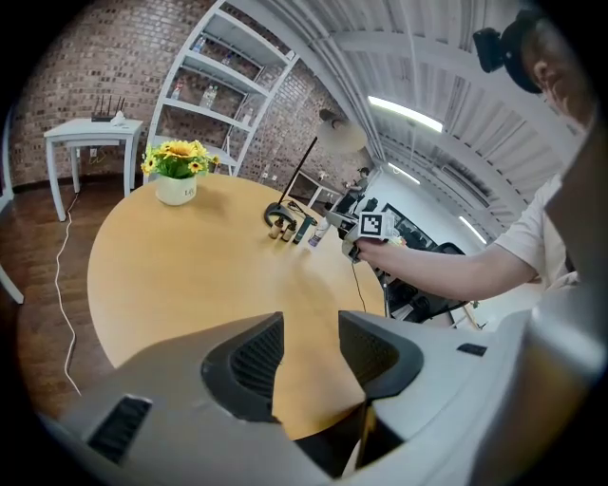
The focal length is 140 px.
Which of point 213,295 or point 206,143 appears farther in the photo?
point 206,143

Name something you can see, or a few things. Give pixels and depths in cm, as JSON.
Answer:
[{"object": "white bottle", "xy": [321, 232], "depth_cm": 52.0}]

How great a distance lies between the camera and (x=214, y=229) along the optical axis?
1.170 ft

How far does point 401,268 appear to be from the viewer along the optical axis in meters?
0.324

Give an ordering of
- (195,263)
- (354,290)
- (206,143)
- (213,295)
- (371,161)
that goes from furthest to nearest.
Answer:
(371,161), (206,143), (354,290), (195,263), (213,295)

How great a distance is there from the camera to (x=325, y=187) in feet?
9.310

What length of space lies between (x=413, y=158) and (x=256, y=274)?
195.85 inches

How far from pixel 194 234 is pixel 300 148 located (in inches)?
118.47

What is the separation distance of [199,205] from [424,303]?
4.615ft

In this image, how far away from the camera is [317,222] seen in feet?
2.585

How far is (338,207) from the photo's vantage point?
3.676m

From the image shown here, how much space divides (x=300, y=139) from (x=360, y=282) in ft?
9.624

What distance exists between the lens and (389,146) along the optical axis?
3627 millimetres

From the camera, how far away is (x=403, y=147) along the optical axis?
10.640 feet

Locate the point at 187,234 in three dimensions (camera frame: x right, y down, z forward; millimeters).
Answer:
(-292, -10, 291)

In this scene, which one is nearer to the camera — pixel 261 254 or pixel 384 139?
pixel 261 254

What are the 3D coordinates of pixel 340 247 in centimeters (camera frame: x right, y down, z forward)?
(17.0, 4.1, 71.4)

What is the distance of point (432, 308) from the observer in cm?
78.1
